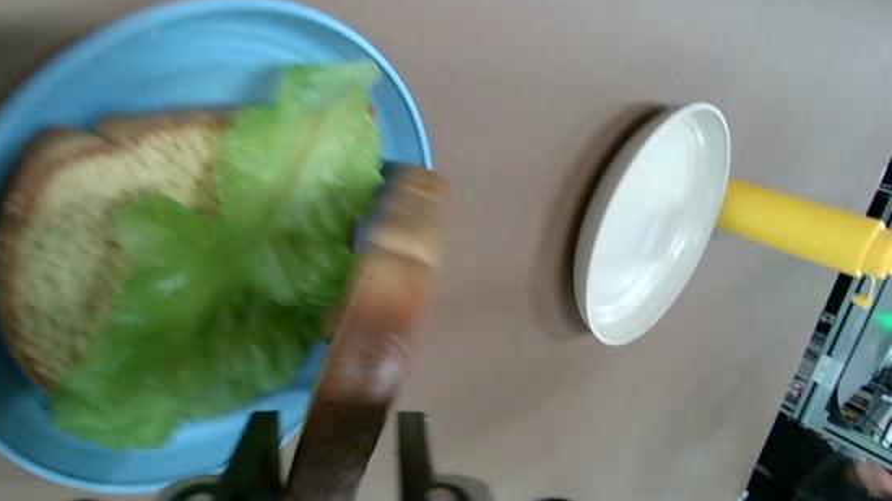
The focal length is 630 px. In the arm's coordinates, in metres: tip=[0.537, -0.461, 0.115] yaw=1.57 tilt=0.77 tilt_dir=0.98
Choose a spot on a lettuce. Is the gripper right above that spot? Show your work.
Lettuce: pixel (221, 303)
Going straight down, the gripper lands at: (184, 288)
Gap right in the picture ~ 0.013 m
Gap up in the picture ~ -0.013 m
Picture right, in the arm's axes = (cos(yaw), sin(yaw)) = (cos(1.57), sin(1.57)) = (0.001, 1.000)
Picture up, in the arm's axes = (-sin(yaw), cos(yaw)) = (-1.000, 0.001)
Move = gap right * picture right + gap up * picture up = 0.013 * (0.001, 1.000) + (-0.013) * (-1.000, 0.001) = (0.013, 0.013) m
Goal = tip + move = (0.537, -0.461) + (0.013, 0.013) = (0.550, -0.448) m
Length of the move = sqrt(0.013**2 + 0.013**2) = 0.018 m
Lined up (within 0.02 m)? 0.018 < 0.02, so yes
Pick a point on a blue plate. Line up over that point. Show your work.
Blue plate: pixel (215, 51)
Going straight down, the gripper lands at: (184, 288)
Gap right in the picture ~ 0.033 m
Gap up in the picture ~ 0.078 m
Picture right, in the arm's axes = (cos(yaw), sin(yaw)) = (cos(1.57), sin(1.57)) = (0.001, 1.000)
Picture up, in the arm's axes = (-sin(yaw), cos(yaw)) = (-1.000, 0.001)
Move = gap right * picture right + gap up * picture up = 0.033 * (0.001, 1.000) + 0.078 * (-1.000, 0.001) = (-0.078, 0.033) m
Goal = tip + move = (0.537, -0.461) + (-0.078, 0.033) = (0.459, -0.428) m
Length of the move = sqrt((-0.078)**2 + 0.033**2) = 0.085 m
Lined up before the move (within 0.02 m)? 0.085 >= 0.02, so no
